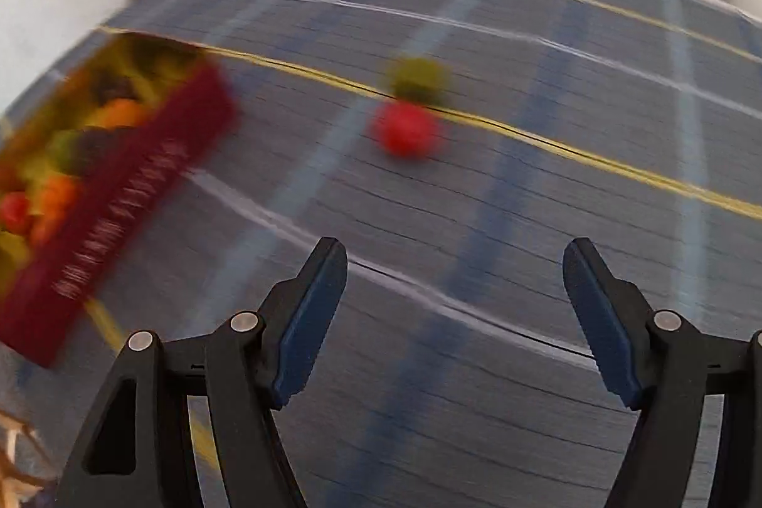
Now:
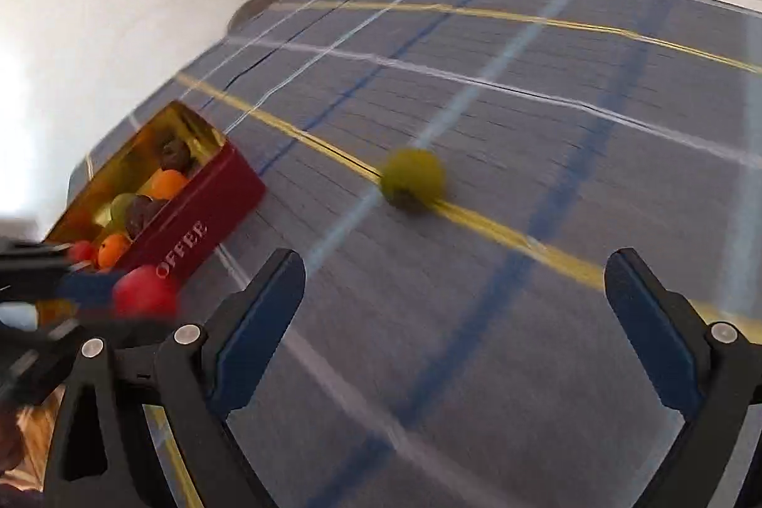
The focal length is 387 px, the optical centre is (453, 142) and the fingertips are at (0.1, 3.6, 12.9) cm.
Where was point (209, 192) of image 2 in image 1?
[180, 112]
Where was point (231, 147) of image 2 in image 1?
[205, 65]
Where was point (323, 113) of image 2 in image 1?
[290, 44]
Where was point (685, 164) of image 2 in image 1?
[636, 85]
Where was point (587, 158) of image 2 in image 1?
[556, 76]
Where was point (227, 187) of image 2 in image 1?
[201, 106]
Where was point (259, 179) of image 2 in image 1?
[234, 101]
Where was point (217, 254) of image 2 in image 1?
[191, 177]
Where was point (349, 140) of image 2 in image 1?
[325, 64]
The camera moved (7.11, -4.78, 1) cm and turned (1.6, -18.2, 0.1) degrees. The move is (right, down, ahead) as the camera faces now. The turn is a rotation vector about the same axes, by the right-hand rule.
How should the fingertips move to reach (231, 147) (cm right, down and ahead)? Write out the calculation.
In image 1: (205, 65)
Lens distortion: significant, but it mostly cancels in the depth
With the camera's turn undone = (205, 65) rotated by (-1.6, 18.2, -0.1) degrees = (354, 86)
Shift in x = 354 − 231 = 123 px
Pixels from centre = 354 − 453 = -99 px
Depth = (focal length × move right − pixels from centre × move ahead) / shift = (387 × 7.11 − (-99) × 1) / 123 = (2751.57 − (-99)) / 123 = 2850.57 / 123 = 23.2 cm
Right of the camera ≈ -15.2 cm
Down from the camera ≈ 0.3 cm
From the fingertips = (right, down, depth) − fingertips = (-15.2, 0.3, 23.2) − (0.1, 3.6, 12.9) = (-15.3, -3.3, 10.3) cm
Is that point where the fingertips would close? no
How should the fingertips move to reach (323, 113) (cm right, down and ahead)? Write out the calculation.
In image 1: (290, 44)
Lens distortion: too large to triangulate
Estimated depth ≈ 31.3 cm
Right of the camera ≈ -11.0 cm
Down from the camera ≈ -2.5 cm
From the fingertips = (right, down, depth) − fingertips = (-11.0, -2.5, 31.3) − (0.1, 3.6, 12.9) = (-11.1, -6.1, 18.4) cm
Is that point where the fingertips would close? no
